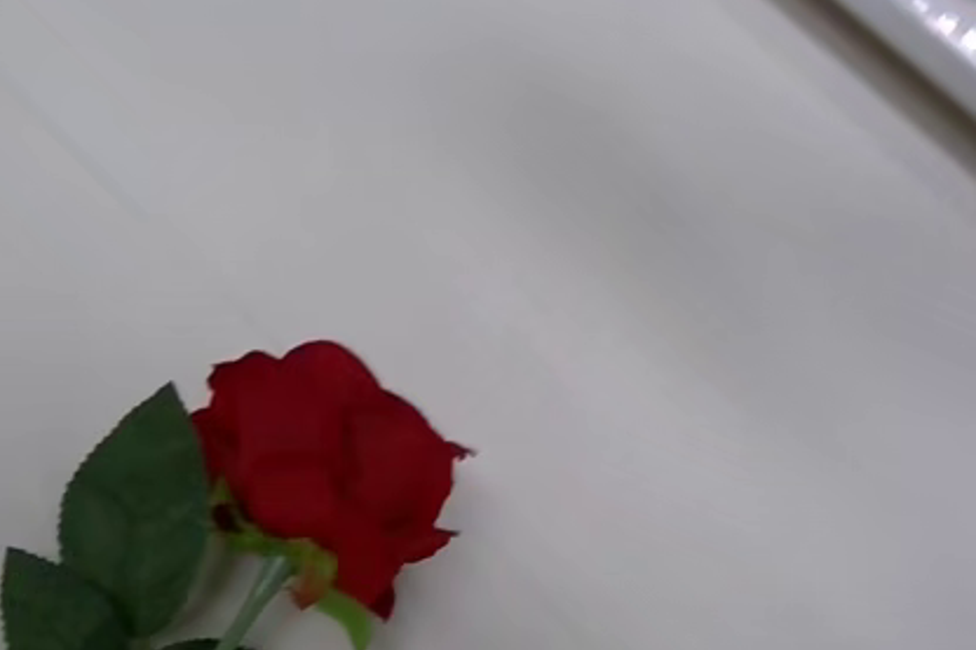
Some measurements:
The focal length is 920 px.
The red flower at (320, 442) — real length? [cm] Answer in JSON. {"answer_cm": 8.7}
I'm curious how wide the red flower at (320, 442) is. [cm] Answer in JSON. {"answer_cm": 5.5}
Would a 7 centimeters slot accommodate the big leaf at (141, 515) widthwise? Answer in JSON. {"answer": true}
